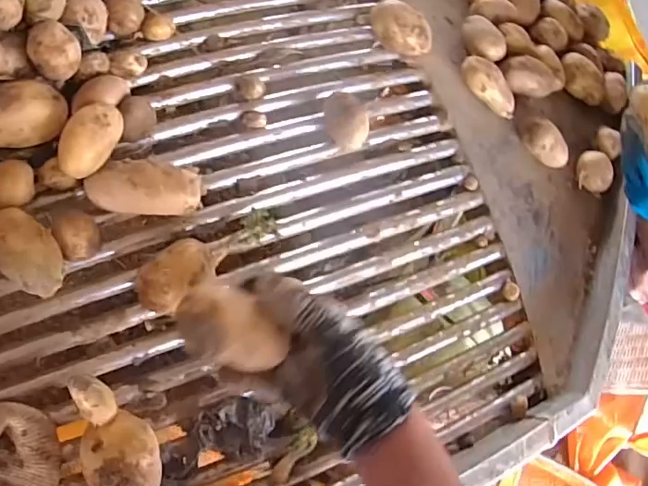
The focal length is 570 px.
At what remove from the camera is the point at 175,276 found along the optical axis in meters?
0.435

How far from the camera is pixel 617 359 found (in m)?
1.485

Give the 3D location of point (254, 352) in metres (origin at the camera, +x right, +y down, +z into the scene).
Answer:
(-0.046, 0.072, 0.370)

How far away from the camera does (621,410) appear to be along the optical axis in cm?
158.4

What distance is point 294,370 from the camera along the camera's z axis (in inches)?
15.66

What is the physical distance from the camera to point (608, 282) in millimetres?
646

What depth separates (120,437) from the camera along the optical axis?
38.2 cm

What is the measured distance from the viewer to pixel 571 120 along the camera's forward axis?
2.506 ft

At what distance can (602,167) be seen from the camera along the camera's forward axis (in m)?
0.697

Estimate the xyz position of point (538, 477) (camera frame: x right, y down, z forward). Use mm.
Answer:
(636, 584, 1396)

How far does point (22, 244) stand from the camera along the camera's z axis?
0.400 metres
